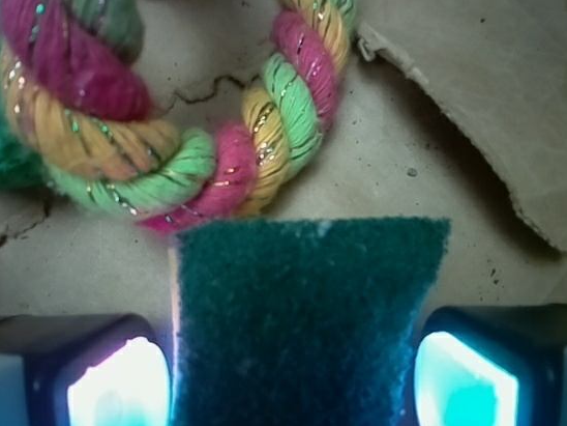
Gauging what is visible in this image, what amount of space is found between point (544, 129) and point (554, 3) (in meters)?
0.048

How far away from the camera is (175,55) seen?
0.089m

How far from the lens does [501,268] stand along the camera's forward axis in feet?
0.258

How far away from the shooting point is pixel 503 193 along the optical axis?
3.23 inches

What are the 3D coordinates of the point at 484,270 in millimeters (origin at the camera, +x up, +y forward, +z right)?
(-13, 78, 47)

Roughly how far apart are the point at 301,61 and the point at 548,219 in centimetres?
6.6

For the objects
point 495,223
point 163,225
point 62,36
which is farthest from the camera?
point 495,223

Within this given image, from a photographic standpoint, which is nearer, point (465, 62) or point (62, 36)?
point (62, 36)

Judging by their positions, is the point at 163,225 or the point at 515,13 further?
the point at 515,13

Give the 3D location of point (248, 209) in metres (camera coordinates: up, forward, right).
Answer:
(0.001, 0.068, -0.007)

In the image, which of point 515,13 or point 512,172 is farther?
point 515,13

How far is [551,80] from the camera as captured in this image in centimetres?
8.7

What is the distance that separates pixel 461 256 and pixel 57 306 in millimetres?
93

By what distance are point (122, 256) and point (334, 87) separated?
6.0 centimetres

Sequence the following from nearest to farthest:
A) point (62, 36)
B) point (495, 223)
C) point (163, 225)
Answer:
point (62, 36), point (163, 225), point (495, 223)

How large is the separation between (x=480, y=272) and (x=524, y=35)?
0.229 feet

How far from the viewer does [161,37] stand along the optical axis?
0.297 feet

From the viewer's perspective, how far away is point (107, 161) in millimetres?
46

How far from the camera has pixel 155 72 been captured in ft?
0.289

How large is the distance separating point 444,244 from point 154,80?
0.083 m

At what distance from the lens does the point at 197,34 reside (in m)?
0.091

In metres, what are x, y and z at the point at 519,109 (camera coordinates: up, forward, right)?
(0.025, 0.080, 0.058)

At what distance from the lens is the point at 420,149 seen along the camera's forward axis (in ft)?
0.278
